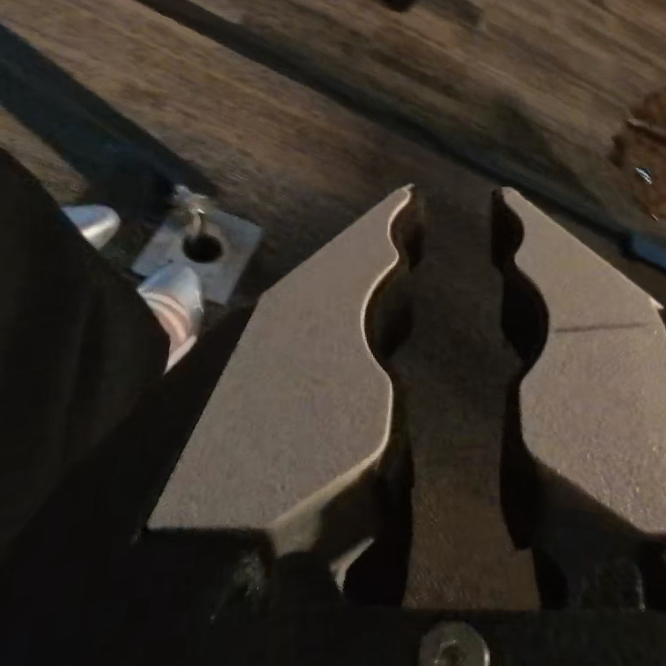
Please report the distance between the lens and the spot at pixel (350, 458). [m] around 0.076 meters
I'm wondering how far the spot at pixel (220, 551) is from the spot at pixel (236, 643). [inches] around 0.5 inches
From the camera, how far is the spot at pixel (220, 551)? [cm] around 7.1 centimeters
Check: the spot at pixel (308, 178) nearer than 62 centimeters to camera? no
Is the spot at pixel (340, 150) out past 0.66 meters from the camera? yes
